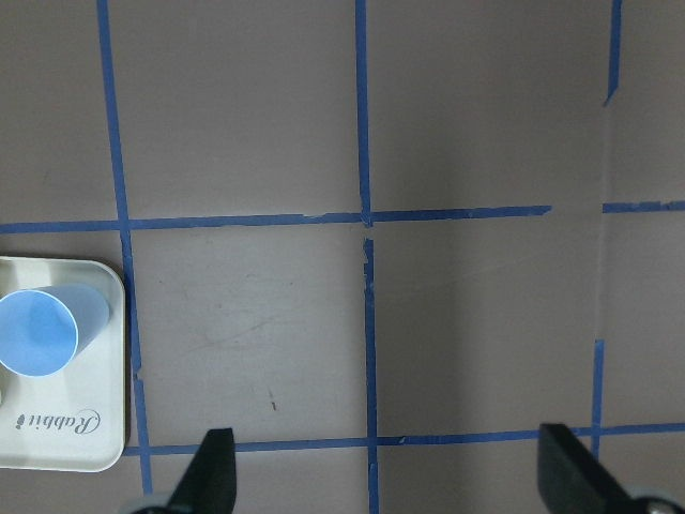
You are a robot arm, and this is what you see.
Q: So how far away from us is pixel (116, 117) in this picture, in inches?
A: 19 inches.
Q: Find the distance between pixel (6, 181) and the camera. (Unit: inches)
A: 19 inches.
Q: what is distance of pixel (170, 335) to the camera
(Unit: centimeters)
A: 51 centimeters.
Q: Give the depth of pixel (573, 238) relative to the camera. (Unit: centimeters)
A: 51 centimeters.
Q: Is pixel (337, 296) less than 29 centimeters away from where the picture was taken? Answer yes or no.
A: No.
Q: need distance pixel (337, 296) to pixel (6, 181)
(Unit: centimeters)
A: 34 centimeters.
